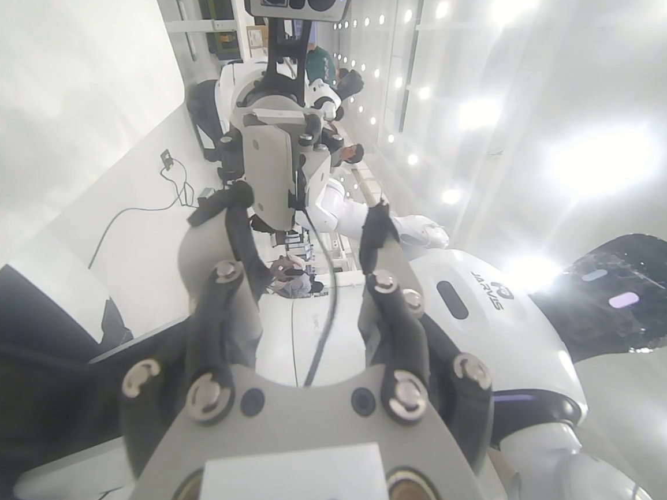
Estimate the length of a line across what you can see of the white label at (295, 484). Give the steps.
Real size ≈ 3.5 cm
Opposite edges: (202, 484), (386, 484)
Size in the image = 386 − 202 = 184 px
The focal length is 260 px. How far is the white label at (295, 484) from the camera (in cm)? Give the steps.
Depth = focal length × real size / size in the image = 260 × 3.5 / 184 = 4.9 cm
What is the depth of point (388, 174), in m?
6.278
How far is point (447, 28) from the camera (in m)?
4.435
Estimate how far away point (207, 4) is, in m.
2.600
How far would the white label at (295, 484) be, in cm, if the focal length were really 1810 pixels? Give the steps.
Depth = focal length × real size / size in the image = 1810 × 3.5 / 184 = 34.4 cm
